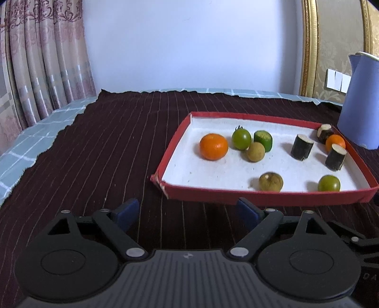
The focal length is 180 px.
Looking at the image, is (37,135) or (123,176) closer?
(123,176)

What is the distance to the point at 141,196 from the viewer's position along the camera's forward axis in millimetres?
214

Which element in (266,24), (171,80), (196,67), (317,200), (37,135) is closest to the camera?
(317,200)

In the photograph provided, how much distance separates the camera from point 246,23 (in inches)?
23.94

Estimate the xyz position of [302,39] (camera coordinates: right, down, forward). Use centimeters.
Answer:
(48.2, -50.1, 50.2)

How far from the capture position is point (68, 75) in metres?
0.82

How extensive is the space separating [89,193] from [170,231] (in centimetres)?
12.9

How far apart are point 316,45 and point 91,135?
2.877 ft

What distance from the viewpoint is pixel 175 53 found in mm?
792

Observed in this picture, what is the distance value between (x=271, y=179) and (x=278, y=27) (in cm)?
79.7

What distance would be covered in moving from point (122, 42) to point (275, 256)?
1.10m

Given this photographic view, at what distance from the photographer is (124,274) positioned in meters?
0.05

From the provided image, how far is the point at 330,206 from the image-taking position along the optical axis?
17.1 centimetres

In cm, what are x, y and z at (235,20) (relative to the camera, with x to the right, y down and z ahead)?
(22.0, -63.0, 61.6)

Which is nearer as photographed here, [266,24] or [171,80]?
[266,24]

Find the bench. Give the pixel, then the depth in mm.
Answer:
(95, 146), 317 mm

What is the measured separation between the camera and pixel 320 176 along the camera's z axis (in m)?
0.22

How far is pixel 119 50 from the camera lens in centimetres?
83.2

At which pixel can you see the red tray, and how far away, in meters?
(163,166), 0.215 meters
